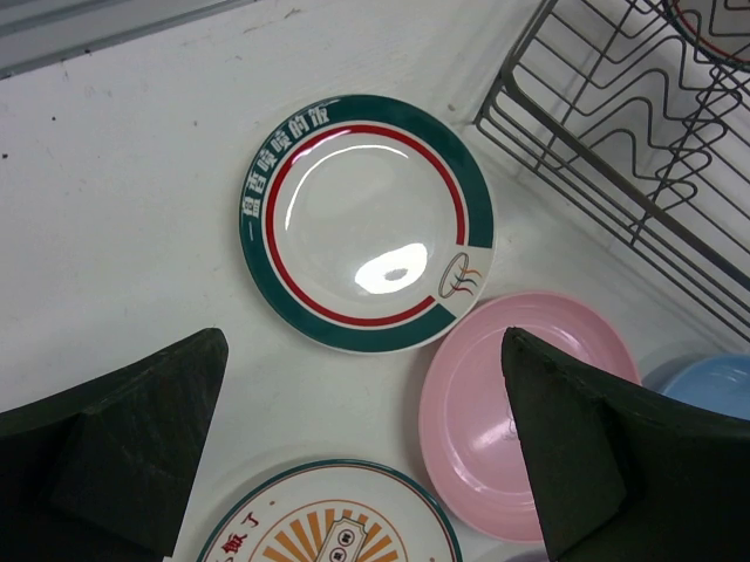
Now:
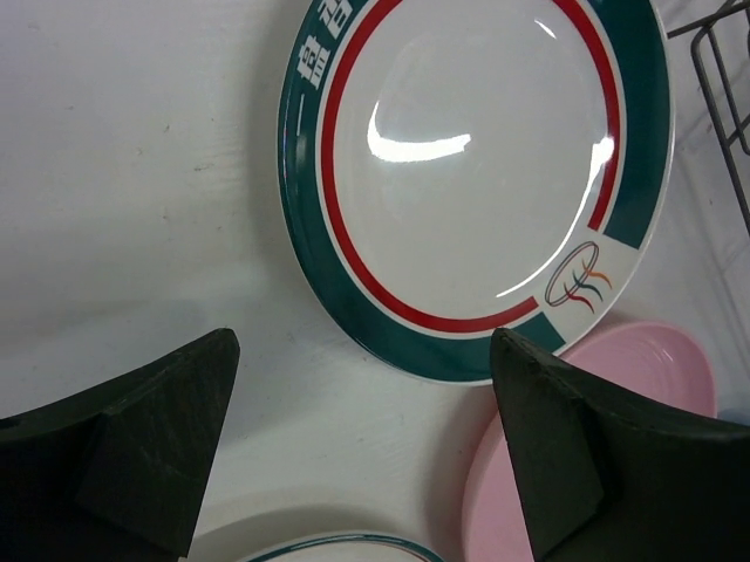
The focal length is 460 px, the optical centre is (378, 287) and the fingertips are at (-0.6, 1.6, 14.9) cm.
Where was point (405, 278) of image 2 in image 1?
[340, 301]
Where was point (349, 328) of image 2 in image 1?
[314, 335]
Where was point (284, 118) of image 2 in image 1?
[241, 235]
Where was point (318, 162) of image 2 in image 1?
[266, 250]
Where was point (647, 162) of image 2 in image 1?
[479, 201]
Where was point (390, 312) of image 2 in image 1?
[335, 321]
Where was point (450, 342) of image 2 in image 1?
[379, 331]
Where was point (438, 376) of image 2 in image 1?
[381, 349]
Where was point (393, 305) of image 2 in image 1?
[337, 317]
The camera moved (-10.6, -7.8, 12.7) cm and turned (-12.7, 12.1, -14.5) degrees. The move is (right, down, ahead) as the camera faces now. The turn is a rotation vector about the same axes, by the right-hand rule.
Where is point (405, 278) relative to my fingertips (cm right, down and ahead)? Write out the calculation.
Same point in image 1: (340, 301)
Lens distortion: small
Corrected for the turn = (340, 301) rotated by (12.7, -12.1, 14.5) degrees = (249, 174)
Parallax in x = 249 - 405 = -156 px
Pixels from centre = 249 - 378 = -129 px
Depth = (focal length * move right - pixels from centre * move ahead) / parallax = (460 * (-10.6) - (-129) * 12.7) / (-156) = (-4876 - (-1638.3)) / (-156) = -3237.7 / (-156) = 20.8 cm
Right of the camera = (x - centre x) * depth / focal length = (405 - 378) * 20.8 / 460 = 1.2 cm
Down from the camera = (y - centre y) * depth / focal length = (278 - 287) * 20.8 / 460 = -0.4 cm
Offset = (right, down, depth) - fingertips = (1.2, -0.4, 20.8) - (-0.6, 1.6, 14.9) = (1.8, -2.0, 5.9) cm
Would closing now pinch that exact spot? no
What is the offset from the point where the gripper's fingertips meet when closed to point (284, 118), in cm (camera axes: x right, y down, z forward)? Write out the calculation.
Same point in image 1: (241, 235)
Lens distortion: small
Corrected for the turn = (241, 235) rotated by (12.7, -12.1, 14.5) degrees = (149, 65)
Parallax in x = 149 - 284 = -135 px
Pixels from centre = 149 - 378 = -229 px
Depth = (focal length * move right - pixels from centre * move ahead) / parallax = (460 * (-10.6) - (-229) * 12.7) / (-135) = (-4876 - (-2908.3)) / (-135) = -1967.7 / (-135) = 14.6 cm
Right of the camera = (x - centre x) * depth / focal length = (284 - 378) * 14.6 / 460 = -3.0 cm
Down from the camera = (y - centre y) * depth / focal length = (118 - 287) * 14.6 / 460 = -5.4 cm
Offset = (right, down, depth) - fingertips = (-3.0, -5.4, 14.6) - (-0.6, 1.6, 14.9) = (-2.4, -7.0, -0.3) cm
Would closing now pinch that exact spot? no
